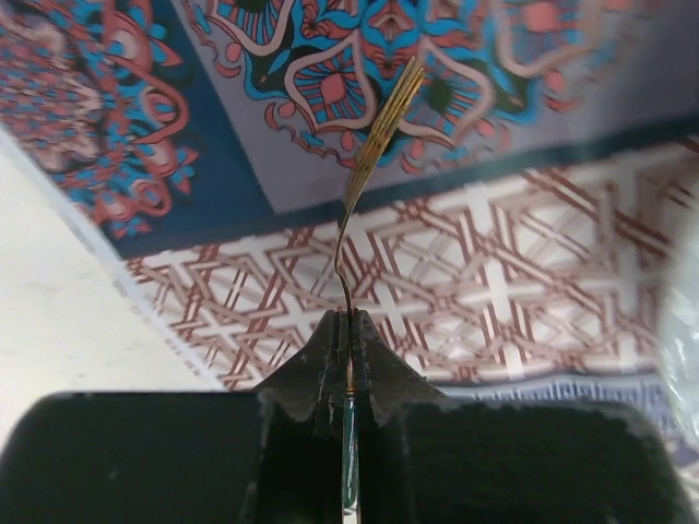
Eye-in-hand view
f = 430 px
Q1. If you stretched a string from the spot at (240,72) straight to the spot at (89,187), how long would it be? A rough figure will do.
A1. Best guess: 74 millimetres.

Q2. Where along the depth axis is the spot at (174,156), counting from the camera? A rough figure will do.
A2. The spot at (174,156) sits about 133 millimetres away.

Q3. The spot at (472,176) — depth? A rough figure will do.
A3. Close to 120 millimetres.

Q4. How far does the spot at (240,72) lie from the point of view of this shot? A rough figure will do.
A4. About 113 millimetres.

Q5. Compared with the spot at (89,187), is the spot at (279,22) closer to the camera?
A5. Yes

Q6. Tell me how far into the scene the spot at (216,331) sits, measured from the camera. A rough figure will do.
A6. Estimated at 184 millimetres.

